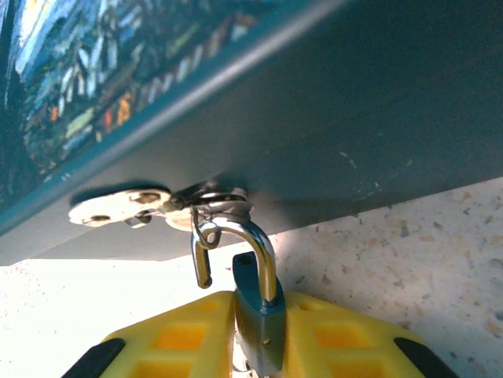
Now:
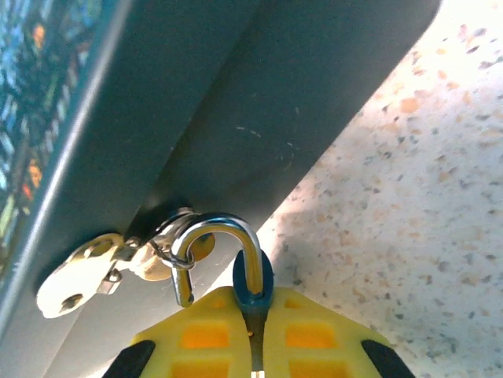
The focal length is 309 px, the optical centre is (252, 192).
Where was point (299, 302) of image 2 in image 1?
on the gripper
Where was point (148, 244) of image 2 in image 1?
moved
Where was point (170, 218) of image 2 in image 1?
moved
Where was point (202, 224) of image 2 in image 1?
moved
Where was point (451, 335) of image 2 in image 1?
out of view
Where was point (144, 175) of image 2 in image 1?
moved
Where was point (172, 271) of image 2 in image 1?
moved
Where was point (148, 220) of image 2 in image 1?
moved
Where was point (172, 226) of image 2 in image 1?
moved
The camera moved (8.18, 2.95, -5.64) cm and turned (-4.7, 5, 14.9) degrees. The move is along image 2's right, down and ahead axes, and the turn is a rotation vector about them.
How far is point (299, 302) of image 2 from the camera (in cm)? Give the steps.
Same point in image 1: it moves with the camera, so can't triangulate
Depth by eye: about 8.1 cm
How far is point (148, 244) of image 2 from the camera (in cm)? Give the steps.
Same point in image 1: it moved, so can't triangulate
Depth by eye: about 6.9 cm
